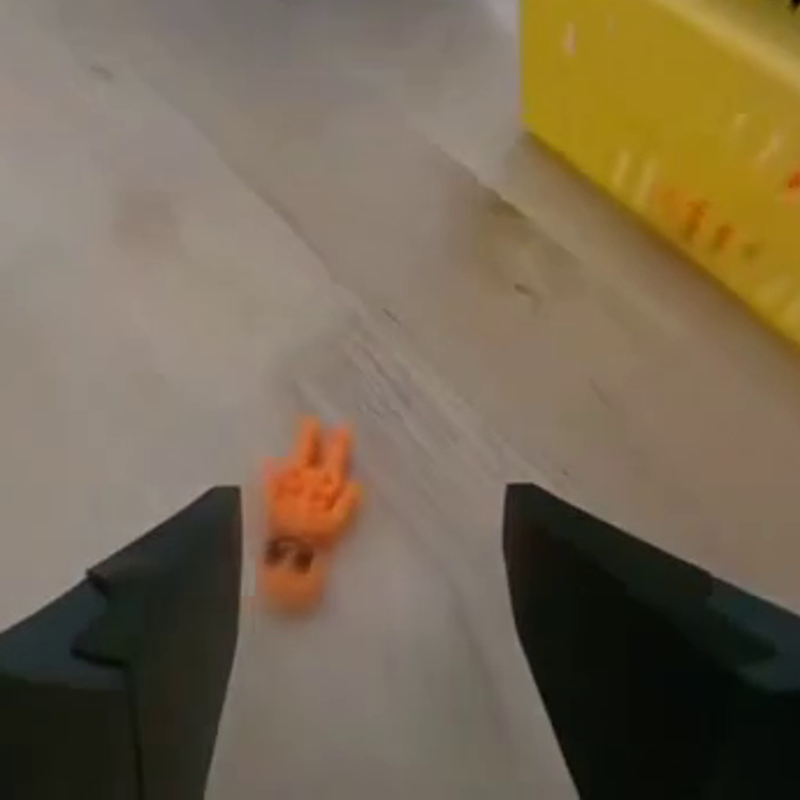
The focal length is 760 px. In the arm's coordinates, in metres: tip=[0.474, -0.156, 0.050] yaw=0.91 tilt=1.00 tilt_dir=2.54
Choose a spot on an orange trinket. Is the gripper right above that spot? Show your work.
Orange trinket: at (304, 506)
Spot straight below the gripper: (371, 601)
Error right in the picture ≈ -0.010 m
Error up in the picture ≈ 0.013 m
Picture right, in the arm's axes = (cos(yaw), sin(yaw)) = (cos(0.91), sin(0.91)) = (0.614, 0.790)
Picture up, in the arm's axes = (-sin(yaw), cos(yaw)) = (-0.790, 0.614)
Move = error right * picture right + error up * picture up = -0.010 * (0.614, 0.790) + 0.013 * (-0.790, 0.614) = (-0.016, 0.000) m
New position = tip + move = (0.474, -0.156) + (-0.016, 0.000) = (0.458, -0.156) m
Distance to move = sqrt((-0.016)^2 + 0.000^2) = 0.016 m
Lined up (within 0.02 m)? 0.016 < 0.02, so yes
